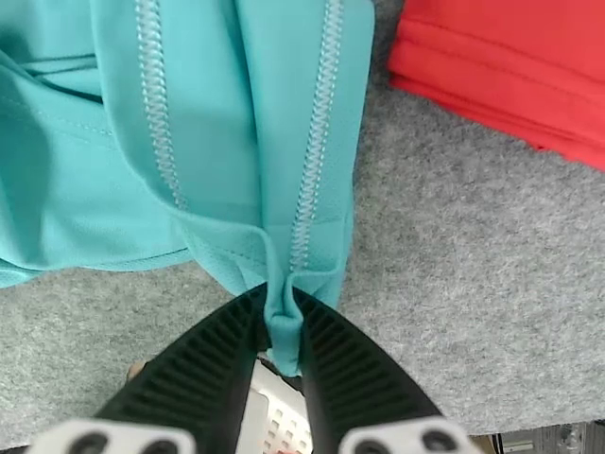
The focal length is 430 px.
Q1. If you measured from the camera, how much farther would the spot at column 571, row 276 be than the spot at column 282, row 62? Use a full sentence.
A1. How much farther the spot at column 571, row 276 is than the spot at column 282, row 62 from the camera: 7.1 centimeters.

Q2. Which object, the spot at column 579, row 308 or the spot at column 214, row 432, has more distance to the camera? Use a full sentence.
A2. Looking at the spot at column 579, row 308 and the spot at column 214, row 432, the one further back is the spot at column 579, row 308.

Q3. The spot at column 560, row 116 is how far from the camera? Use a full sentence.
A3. The scene depth at the spot at column 560, row 116 is 13.7 centimeters.

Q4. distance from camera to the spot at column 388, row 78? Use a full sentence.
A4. From the lens, the spot at column 388, row 78 is about 16.5 centimeters away.

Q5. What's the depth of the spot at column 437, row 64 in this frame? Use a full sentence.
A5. From the lens, the spot at column 437, row 64 is about 14.1 centimeters away.

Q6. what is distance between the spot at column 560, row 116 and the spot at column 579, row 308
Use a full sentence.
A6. The Euclidean distance from the spot at column 560, row 116 to the spot at column 579, row 308 measures 11.8 centimeters.

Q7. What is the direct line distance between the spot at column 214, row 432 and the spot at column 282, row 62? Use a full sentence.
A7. The Euclidean distance from the spot at column 214, row 432 to the spot at column 282, row 62 measures 10.4 centimeters.

